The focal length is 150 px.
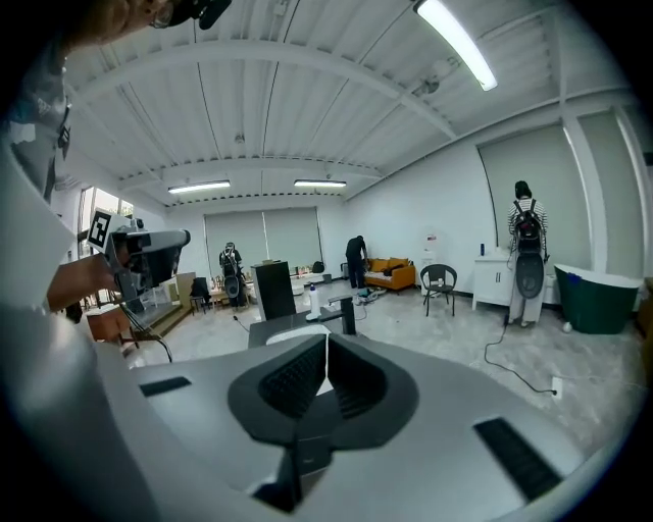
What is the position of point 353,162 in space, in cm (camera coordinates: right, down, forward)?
(56.3, -205.5, 288.1)

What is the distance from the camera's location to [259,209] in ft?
13.76

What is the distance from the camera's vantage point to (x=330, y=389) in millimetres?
365

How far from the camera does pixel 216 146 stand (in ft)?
5.44

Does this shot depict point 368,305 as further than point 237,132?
Yes

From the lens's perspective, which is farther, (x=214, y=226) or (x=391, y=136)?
(x=214, y=226)

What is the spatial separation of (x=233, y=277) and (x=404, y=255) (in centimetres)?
378.9

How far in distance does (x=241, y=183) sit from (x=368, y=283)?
3.84 meters

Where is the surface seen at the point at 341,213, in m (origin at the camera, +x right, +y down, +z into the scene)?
(0.497, -1.598, 5.077)

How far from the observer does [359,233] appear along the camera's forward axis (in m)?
4.64

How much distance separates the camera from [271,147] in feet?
6.68

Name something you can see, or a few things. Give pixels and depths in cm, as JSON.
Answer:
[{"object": "bottle", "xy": [313, 299], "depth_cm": 88.2}]

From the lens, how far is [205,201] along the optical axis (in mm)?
3552

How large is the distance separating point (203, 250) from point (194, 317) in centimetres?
189.7

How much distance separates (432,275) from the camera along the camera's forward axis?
213.4 centimetres

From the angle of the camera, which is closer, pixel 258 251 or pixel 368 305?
pixel 368 305

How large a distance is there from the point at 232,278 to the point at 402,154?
14.272ft

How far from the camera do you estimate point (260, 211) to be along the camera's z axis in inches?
170.41
